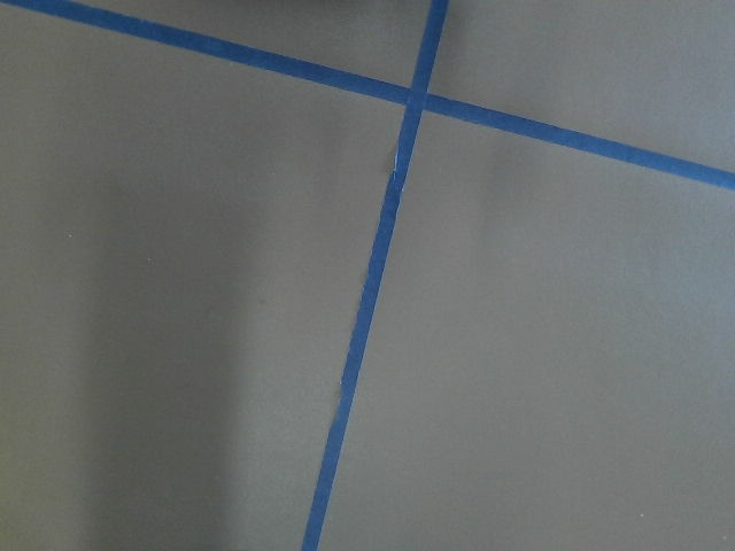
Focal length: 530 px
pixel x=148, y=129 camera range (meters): 0.30
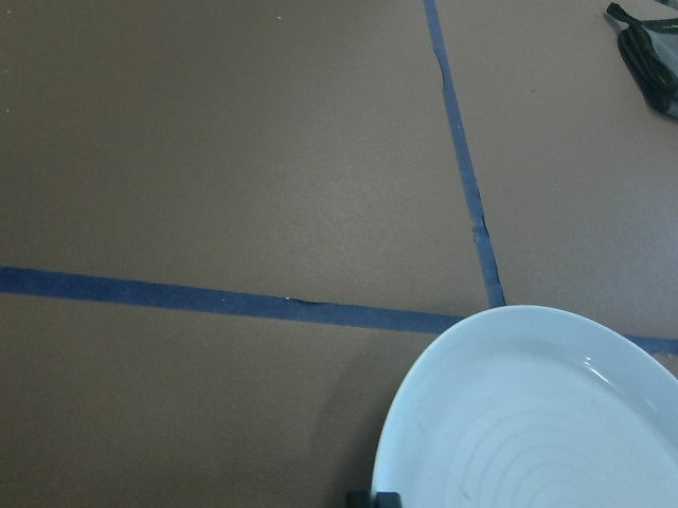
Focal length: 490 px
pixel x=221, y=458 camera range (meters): 0.17
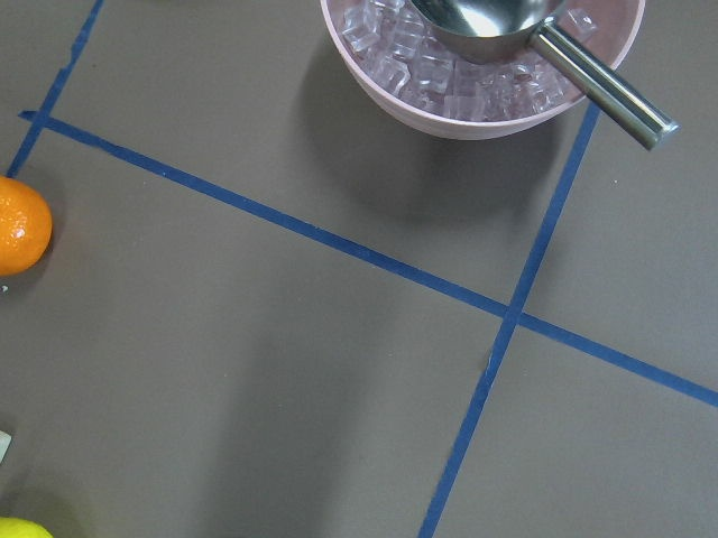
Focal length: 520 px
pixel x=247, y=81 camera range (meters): 0.41
